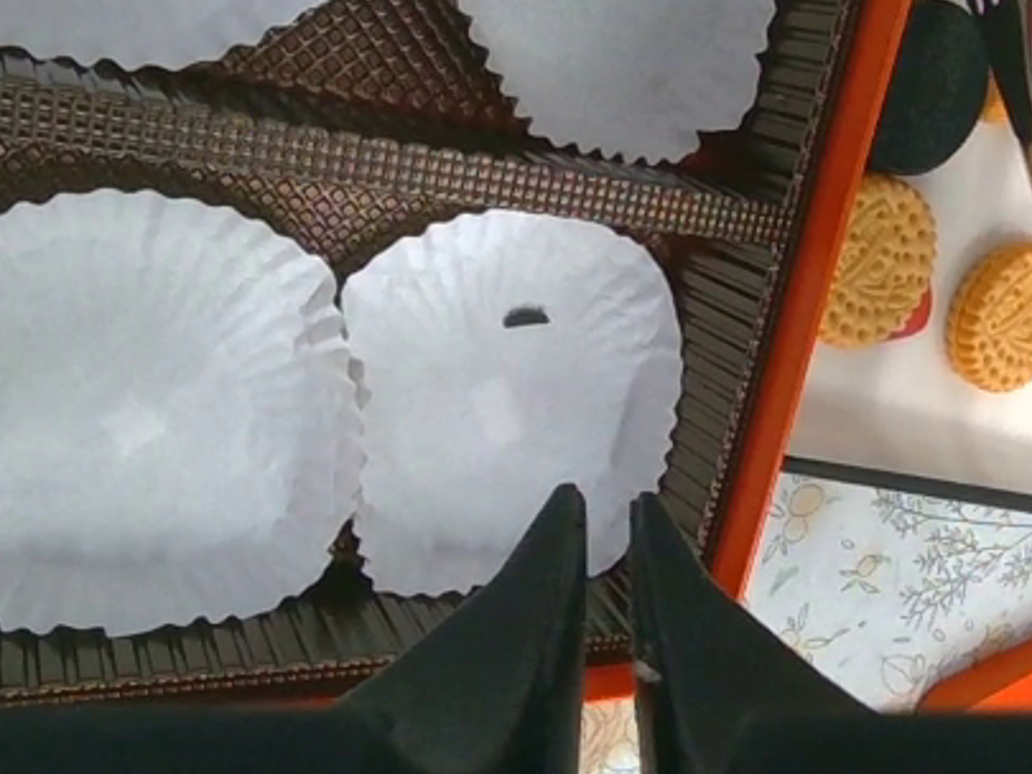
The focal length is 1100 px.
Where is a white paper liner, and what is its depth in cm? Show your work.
Location: (85, 403)
Edges: (48, 203), (113, 631)
Size in the image = √((113 - 48)² + (631 - 203)²) = 433 px
Real size ≈ 8.2 cm
Distance = focal length × real size / size in the image = 1100 × 8.2 / 433 = 20.8 cm
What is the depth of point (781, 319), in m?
0.239
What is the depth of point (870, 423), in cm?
33.7
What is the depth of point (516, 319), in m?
0.259
